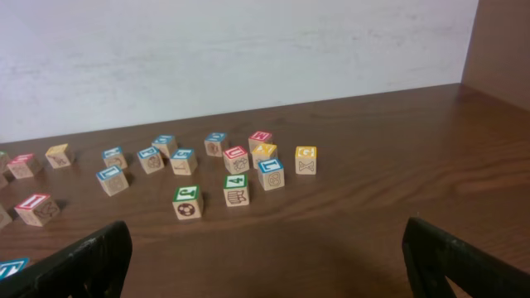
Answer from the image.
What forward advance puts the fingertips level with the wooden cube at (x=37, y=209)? 20.7 cm.
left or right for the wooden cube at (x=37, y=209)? Left.
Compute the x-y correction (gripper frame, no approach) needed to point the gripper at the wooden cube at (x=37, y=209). Left: 29.4 cm; down: 14.6 cm.
